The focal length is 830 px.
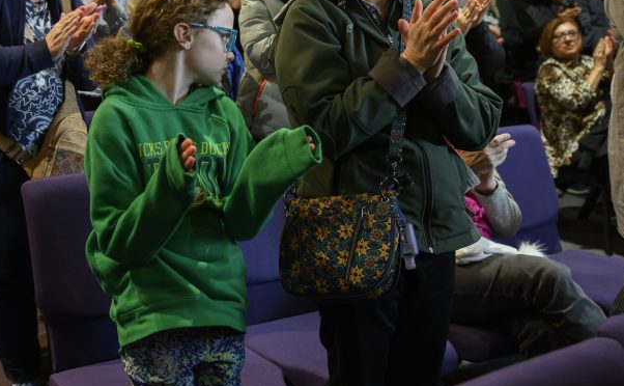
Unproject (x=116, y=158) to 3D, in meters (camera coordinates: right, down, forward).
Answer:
(-0.35, -0.06, 1.46)

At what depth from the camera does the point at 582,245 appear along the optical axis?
446 centimetres

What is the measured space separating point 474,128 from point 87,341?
108 cm

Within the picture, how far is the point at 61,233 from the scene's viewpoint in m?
1.98

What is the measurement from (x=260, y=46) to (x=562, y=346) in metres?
1.39

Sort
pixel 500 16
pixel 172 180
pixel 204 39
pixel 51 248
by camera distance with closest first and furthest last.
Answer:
pixel 172 180 < pixel 204 39 < pixel 51 248 < pixel 500 16

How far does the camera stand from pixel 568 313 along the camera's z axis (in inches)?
88.4

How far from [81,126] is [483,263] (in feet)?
3.93

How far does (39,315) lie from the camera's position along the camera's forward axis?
2835mm

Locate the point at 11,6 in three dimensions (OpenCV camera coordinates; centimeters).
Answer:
(-84, -52, 224)

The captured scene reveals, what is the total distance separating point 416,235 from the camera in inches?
62.9

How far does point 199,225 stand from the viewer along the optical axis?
1.51 meters

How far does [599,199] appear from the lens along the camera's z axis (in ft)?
17.5

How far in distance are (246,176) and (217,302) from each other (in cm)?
25

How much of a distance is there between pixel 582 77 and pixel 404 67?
11.3ft

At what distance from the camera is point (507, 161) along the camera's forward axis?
2.81m

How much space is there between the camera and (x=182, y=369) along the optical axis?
4.95 ft

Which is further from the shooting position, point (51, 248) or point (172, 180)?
point (51, 248)

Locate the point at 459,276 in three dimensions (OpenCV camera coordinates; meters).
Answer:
(0.40, 0.22, 2.29)

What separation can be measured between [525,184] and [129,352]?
172cm

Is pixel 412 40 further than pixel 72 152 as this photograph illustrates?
No

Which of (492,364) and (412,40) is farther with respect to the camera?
(492,364)

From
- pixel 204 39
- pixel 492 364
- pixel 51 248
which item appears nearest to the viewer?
pixel 204 39
